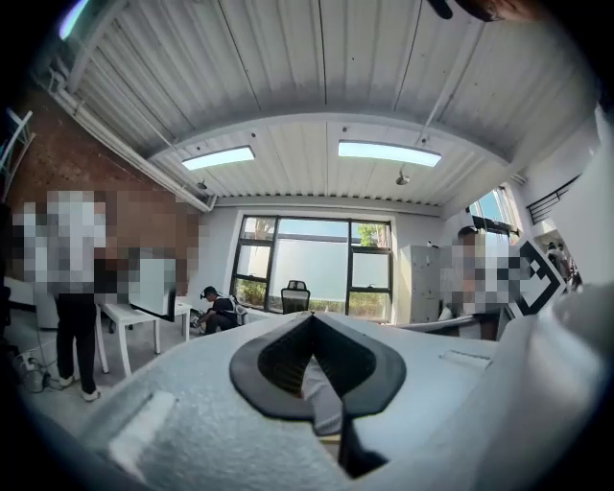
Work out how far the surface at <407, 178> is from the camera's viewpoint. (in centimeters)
154
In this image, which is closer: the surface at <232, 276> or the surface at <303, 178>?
surface at <303, 178>
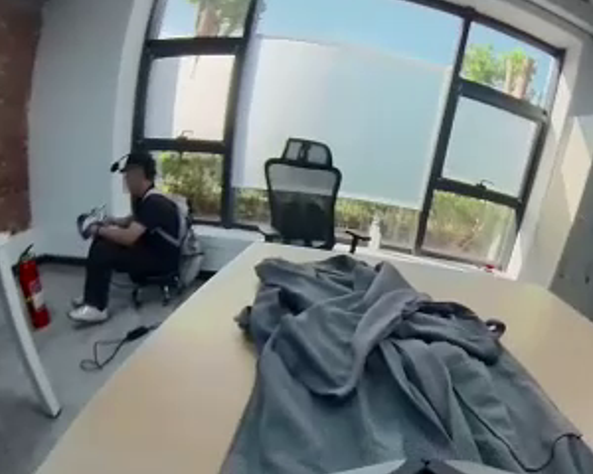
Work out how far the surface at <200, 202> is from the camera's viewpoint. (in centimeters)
283
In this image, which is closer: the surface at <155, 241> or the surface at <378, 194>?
surface at <155, 241>
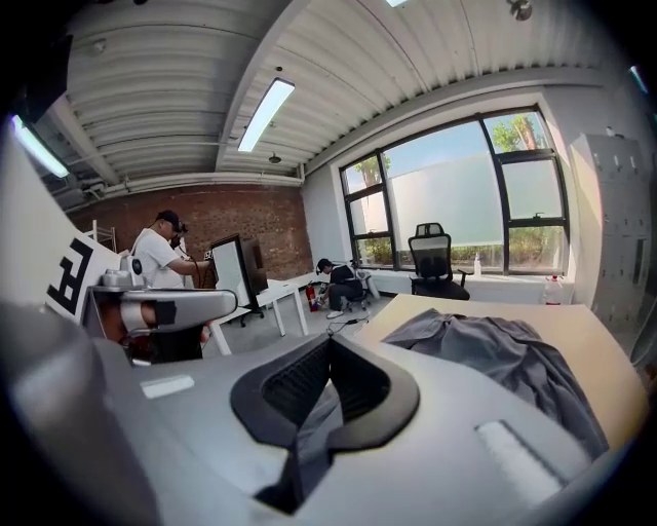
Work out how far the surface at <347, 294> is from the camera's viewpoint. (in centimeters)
217
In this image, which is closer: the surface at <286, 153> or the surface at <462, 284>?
surface at <462, 284>
